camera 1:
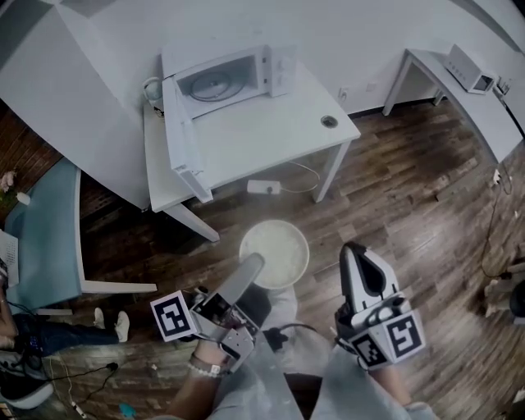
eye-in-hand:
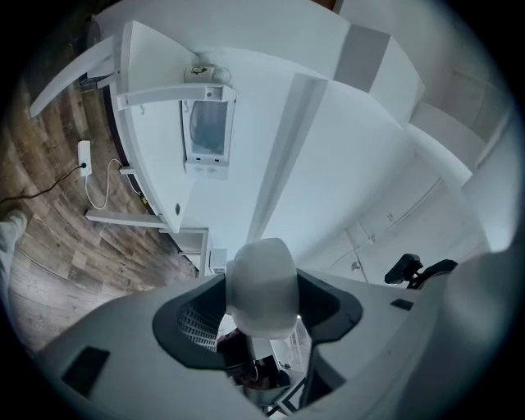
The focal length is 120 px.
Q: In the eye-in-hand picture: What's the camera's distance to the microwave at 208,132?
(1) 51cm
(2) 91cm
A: (1)
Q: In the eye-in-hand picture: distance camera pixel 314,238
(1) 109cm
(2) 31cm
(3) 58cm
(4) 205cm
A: (4)
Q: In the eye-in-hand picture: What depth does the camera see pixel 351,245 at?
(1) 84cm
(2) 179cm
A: (2)
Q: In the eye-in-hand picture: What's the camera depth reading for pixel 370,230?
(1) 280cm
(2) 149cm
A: (2)
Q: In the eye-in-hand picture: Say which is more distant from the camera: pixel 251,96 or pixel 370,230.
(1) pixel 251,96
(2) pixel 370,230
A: (2)
